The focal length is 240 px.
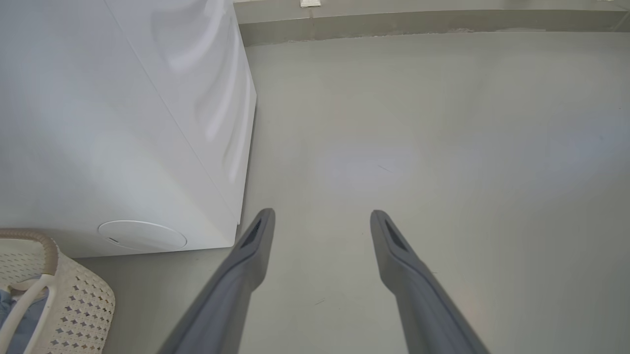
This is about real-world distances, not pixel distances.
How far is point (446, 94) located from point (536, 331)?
52.5cm

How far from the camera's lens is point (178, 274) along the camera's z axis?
1.216 feet

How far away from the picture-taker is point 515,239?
371 mm

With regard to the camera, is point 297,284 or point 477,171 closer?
point 297,284

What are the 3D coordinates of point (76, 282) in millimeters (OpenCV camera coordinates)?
(-285, 127, 274)

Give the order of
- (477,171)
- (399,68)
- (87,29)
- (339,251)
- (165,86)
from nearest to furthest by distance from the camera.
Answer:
1. (87,29)
2. (165,86)
3. (339,251)
4. (477,171)
5. (399,68)

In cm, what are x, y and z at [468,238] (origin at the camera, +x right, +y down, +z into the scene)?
(24.2, 9.7, 37.8)

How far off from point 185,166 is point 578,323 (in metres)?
0.520

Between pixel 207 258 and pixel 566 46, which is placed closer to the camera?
pixel 207 258

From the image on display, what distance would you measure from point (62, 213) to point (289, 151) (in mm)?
359

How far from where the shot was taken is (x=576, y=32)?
2.634ft

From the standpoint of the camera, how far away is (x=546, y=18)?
0.785 m

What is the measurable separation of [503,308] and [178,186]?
429 mm

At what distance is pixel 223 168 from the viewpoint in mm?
342

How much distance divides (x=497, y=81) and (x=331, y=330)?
0.731m

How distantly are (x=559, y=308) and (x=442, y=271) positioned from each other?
155 millimetres

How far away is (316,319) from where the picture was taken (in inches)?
12.69

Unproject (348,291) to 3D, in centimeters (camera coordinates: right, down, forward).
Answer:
(4.7, 16.2, 34.2)

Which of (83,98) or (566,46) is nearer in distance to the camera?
(83,98)

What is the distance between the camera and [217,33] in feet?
1.185

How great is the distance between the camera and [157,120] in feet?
0.667

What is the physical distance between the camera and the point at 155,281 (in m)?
0.366

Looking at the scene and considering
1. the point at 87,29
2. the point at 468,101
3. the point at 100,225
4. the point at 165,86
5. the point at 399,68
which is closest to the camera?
the point at 87,29
